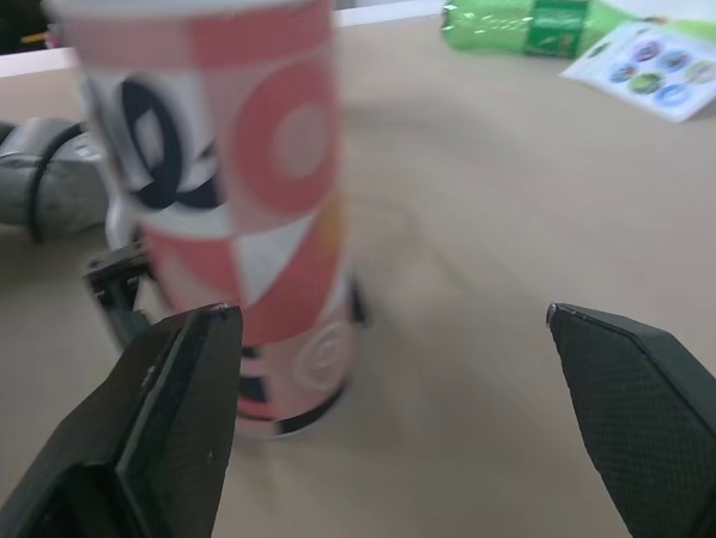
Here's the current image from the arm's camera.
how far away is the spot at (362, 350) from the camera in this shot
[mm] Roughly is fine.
It's roughly 202 millimetres from the lens.
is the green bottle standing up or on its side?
The green bottle is lying on its side.
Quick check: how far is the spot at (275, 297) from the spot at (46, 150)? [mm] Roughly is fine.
That's roughly 185 millimetres.
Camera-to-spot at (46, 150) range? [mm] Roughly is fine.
That's 241 millimetres.
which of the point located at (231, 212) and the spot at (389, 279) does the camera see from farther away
Looks like the spot at (389, 279).
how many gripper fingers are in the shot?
Two gripper fingers are visible.
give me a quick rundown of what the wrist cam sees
Two dark gripper fingers reach in from the bottom corners over a beige surface, with a blurry pink, red and white patterned cylinder on the left. Behind it on the left is a grey object with a black band. A green plastic bottle and a white sheet with colorful round pictures are at the top right.
